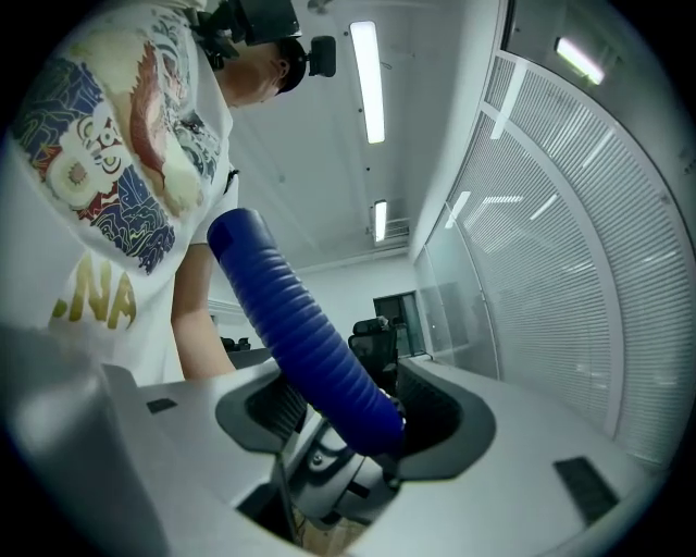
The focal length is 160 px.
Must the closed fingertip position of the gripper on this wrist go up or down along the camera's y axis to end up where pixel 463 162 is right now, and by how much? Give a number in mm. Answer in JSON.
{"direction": "up", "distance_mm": 1249}

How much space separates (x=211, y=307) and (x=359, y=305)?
4.253 m

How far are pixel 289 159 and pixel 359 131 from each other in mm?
1238

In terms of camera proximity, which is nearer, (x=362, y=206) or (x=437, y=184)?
(x=437, y=184)

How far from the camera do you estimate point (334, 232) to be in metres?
4.429

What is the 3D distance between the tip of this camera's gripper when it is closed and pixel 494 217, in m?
1.821

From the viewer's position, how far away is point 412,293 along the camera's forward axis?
15.067 feet

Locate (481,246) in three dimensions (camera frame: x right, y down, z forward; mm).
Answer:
(1413, -308, 1472)

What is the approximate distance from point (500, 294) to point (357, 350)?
168.9 centimetres

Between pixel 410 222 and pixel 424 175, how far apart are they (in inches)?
59.45

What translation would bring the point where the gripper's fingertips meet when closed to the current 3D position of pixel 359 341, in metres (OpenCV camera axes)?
(0.117, 0.757, 1.800)

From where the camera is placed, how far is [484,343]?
155.9 cm

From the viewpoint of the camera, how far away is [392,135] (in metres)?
2.253

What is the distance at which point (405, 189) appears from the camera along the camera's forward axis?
346.7cm

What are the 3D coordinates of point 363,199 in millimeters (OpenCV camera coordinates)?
(307, -1735, 3548)

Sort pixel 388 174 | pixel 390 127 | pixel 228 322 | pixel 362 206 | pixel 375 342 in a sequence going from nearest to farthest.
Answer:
pixel 375 342 → pixel 390 127 → pixel 388 174 → pixel 362 206 → pixel 228 322

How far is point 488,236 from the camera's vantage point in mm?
1317

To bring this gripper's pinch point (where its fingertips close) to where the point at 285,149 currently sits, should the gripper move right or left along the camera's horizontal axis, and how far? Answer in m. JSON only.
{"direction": "left", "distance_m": 1.043}

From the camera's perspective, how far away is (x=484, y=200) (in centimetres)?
124.8

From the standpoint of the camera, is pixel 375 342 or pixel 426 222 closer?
pixel 375 342

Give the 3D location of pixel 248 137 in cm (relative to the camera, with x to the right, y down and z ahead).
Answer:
(-153.3, -206.7, 177.4)

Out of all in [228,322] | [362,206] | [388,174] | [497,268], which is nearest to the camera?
[497,268]

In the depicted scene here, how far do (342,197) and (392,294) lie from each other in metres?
2.924

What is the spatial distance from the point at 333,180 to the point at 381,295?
323.1cm

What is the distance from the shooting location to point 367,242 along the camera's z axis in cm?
484.6

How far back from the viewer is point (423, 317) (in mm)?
4208
